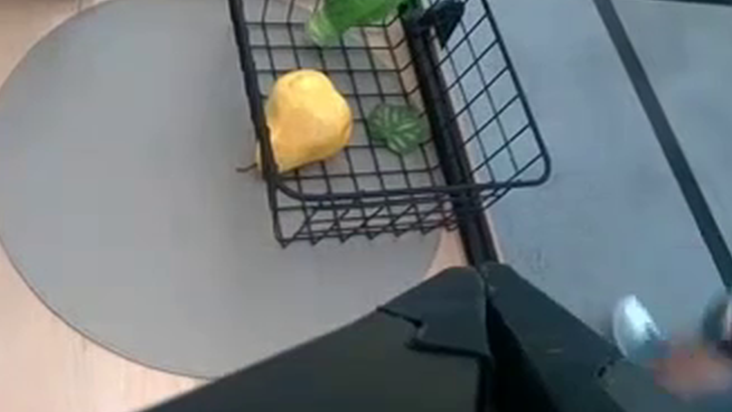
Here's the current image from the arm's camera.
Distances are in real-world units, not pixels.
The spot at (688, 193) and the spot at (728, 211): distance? It's about 13.9 centimeters.
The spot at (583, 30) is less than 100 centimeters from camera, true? No.
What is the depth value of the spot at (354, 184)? Looks like 64.4 centimeters.
